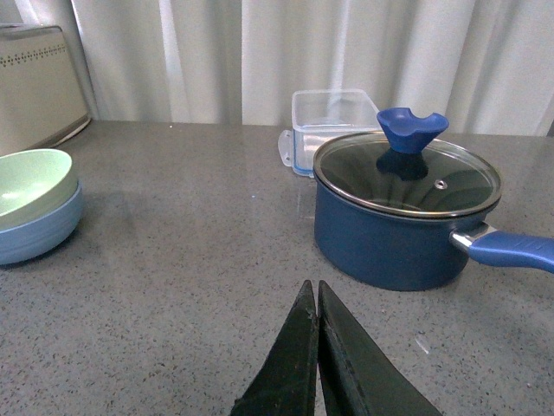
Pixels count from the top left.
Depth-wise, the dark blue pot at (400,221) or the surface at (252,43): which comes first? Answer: The dark blue pot at (400,221).
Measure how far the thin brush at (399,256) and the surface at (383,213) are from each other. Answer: No thin brush visible.
